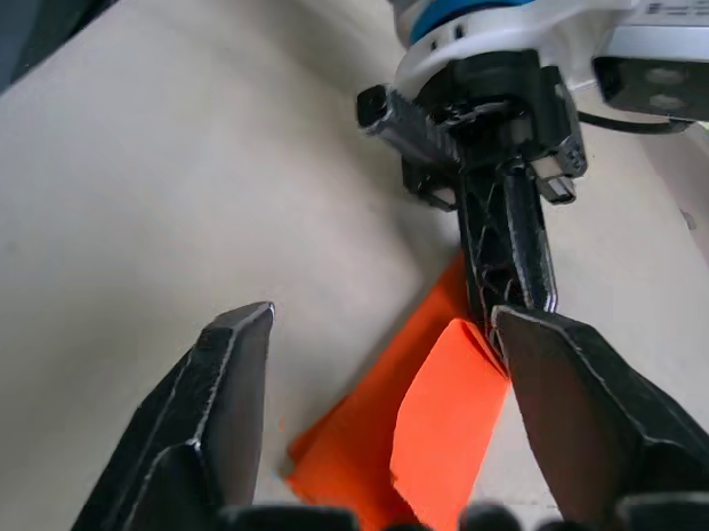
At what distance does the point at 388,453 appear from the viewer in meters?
0.12

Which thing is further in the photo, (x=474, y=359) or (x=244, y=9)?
(x=244, y=9)

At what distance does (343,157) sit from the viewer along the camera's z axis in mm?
190

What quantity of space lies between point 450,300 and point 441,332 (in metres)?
0.02

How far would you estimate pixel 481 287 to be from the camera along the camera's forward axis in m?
0.15

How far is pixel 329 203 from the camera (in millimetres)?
169

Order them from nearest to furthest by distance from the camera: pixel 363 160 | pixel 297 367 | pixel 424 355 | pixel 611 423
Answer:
pixel 611 423, pixel 297 367, pixel 424 355, pixel 363 160

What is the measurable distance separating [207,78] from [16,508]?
150mm

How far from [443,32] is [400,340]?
108 millimetres

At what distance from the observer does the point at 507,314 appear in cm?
11.3

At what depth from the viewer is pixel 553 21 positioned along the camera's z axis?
0.476 feet

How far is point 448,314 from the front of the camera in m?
0.17

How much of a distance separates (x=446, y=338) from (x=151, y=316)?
0.09 m

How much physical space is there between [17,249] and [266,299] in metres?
0.06

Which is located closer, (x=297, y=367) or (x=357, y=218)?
(x=297, y=367)

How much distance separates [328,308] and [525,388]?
0.212ft

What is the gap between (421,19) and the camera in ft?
0.56

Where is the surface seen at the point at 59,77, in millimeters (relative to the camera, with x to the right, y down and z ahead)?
(-92, -59, 139)

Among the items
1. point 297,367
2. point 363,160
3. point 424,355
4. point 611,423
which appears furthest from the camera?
point 363,160

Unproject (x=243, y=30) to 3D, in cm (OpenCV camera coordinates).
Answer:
(-5.1, -10.9, 20.6)

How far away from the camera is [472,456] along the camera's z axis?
134 mm

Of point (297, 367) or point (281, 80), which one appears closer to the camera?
point (297, 367)

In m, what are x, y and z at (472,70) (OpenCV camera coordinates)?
(0.041, -0.067, 0.153)
